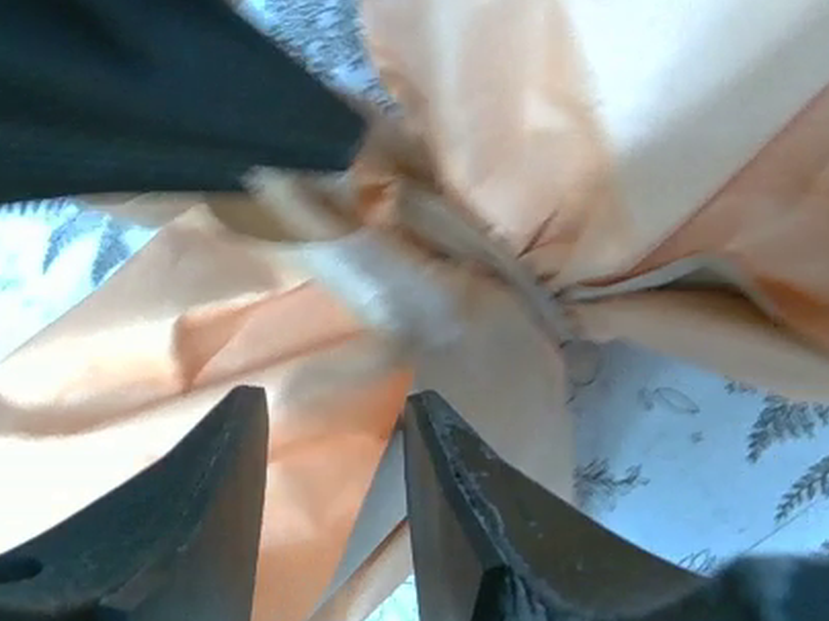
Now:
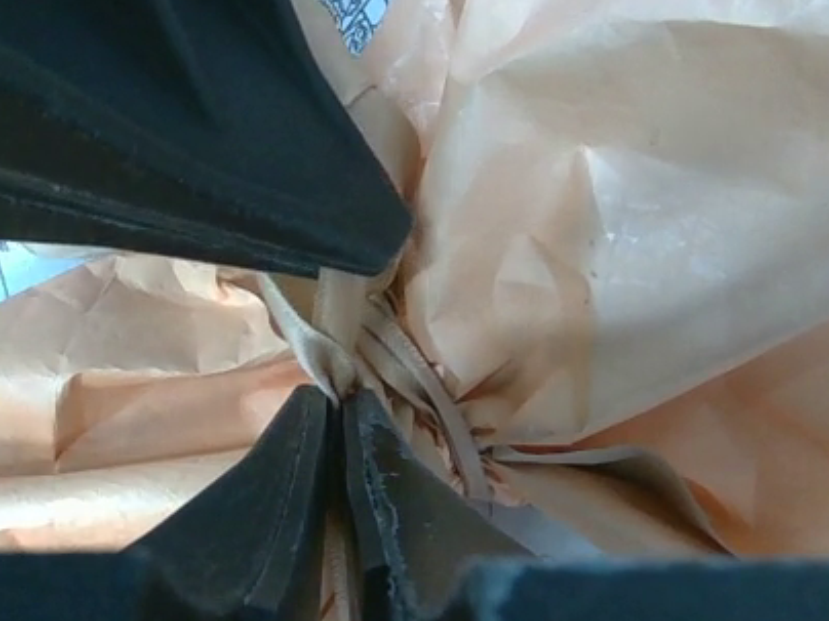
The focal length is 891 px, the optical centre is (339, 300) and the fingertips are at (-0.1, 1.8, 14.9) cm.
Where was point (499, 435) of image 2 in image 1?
[564, 276]
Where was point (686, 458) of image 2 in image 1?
[754, 255]
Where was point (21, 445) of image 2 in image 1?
[153, 382]
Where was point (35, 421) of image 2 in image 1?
[157, 361]
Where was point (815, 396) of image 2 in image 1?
out of view
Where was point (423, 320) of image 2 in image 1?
[464, 191]
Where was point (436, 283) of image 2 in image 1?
[464, 154]
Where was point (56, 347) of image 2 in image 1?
[158, 299]
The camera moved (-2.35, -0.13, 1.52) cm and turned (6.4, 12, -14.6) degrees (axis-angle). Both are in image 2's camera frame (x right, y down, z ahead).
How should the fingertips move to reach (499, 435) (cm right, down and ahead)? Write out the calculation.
Match in image 1: (564, 276)
Lens distortion: small
Without the rotation = (564, 276) rotated by (-6.4, -12, 14.6) degrees = (362, 407)
Parallax in x = 362 - 499 = -137 px
Pixels from centre = 362 - 339 = 23 px
Depth = (focal length × move right - pixels from centre × move ahead) / parallax = (891 × (-2.35) - 23 × 1.52) / (-137) = (-2093.85 - 34.96) / (-137) = -2128.81 / (-137) = 15.5 cm
Right of the camera = (x - centre x) × depth / focal length = (499 - 339) × 15.5 / 891 = 2.8 cm
Down from the camera = (y - centre y) × depth / focal length = (435 - 300) × 15.5 / 891 = 2.3 cm
From the fingertips = (right, down, depth) - fingertips = (2.8, 2.3, 15.5) - (-0.1, 1.8, 14.9) = (2.9, 0.5, 0.6) cm
If I closed now, would that point be between the fingertips? maybe
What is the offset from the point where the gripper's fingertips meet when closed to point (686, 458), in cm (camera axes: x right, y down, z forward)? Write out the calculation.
Match in image 1: (754, 255)
Lens distortion: small
Without the rotation = (754, 255) rotated by (-6.4, -12, 14.6) degrees = (534, 430)
Parallax in x = 534 - 686 = -152 px
Pixels from centre = 534 - 339 = 195 px
Depth = (focal length × move right - pixels from centre × move ahead) / parallax = (891 × (-2.35) - 195 × 1.52) / (-152) = (-2093.85 - 296.4) / (-152) = -2390.25 / (-152) = 15.7 cm
Right of the camera = (x - centre x) × depth / focal length = (686 - 339) × 15.7 / 891 = 6.1 cm
Down from the camera = (y - centre y) × depth / focal length = (458 - 300) × 15.7 / 891 = 2.8 cm
From the fingertips = (right, down, depth) - fingertips = (6.1, 2.8, 15.7) - (-0.1, 1.8, 14.9) = (6.2, 1.0, 0.8) cm
If I closed now, would that point be between the fingertips? no
